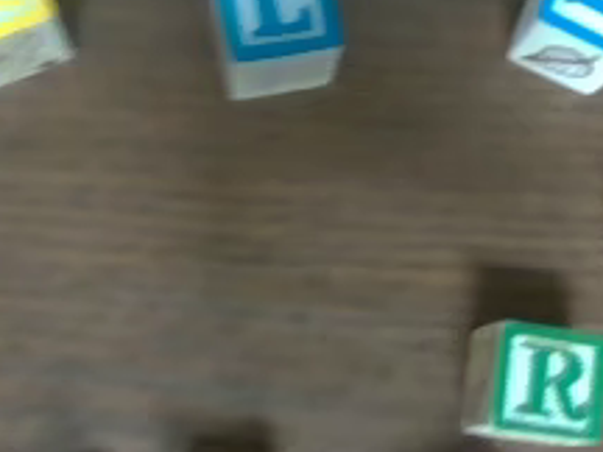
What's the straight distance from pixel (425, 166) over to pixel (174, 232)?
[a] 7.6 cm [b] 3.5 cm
[a] 7.6 cm
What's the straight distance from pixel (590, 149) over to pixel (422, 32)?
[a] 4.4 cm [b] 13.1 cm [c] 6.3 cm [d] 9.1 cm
[c] 6.3 cm
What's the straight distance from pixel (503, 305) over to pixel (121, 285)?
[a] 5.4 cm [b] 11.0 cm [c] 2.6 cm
[b] 11.0 cm
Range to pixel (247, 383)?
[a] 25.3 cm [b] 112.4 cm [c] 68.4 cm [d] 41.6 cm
[a] 25.3 cm
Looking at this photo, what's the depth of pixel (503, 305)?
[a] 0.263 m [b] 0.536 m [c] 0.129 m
[a] 0.263 m
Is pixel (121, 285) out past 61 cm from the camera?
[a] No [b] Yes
[a] No
